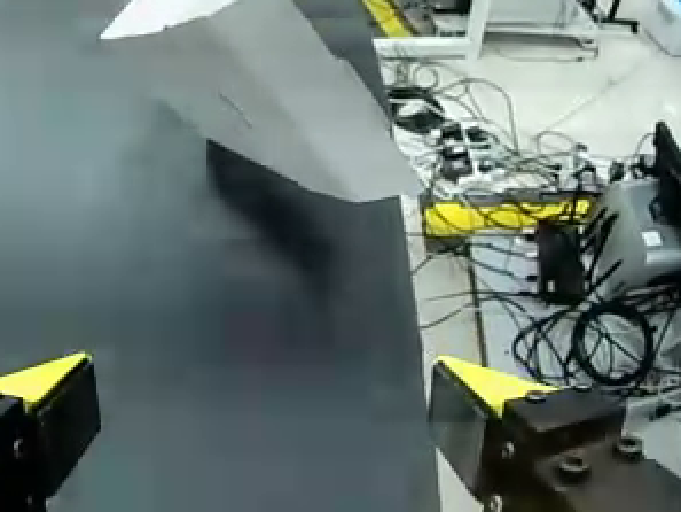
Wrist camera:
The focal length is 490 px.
Which is farther from the spot the photo was taken from, point (147, 501) or point (17, 432)?
=> point (147, 501)
Which is farther from the spot the photo was taken from, point (216, 414) or point (315, 226)?
=> point (315, 226)
Which is farther from the spot the photo was taken from, point (310, 327) or point (608, 129)?
=> point (608, 129)
Looking at this photo, what's the depth of point (19, 448)? Give it in centimetres.
=> 6.9
What is the distance between point (315, 226) and point (216, 414), measured point to point? Give it in centimetres.
=> 16.9
Roughly how far is point (19, 448) from point (147, 501) in the actual scene? Give it in centimetres.
=> 25.8
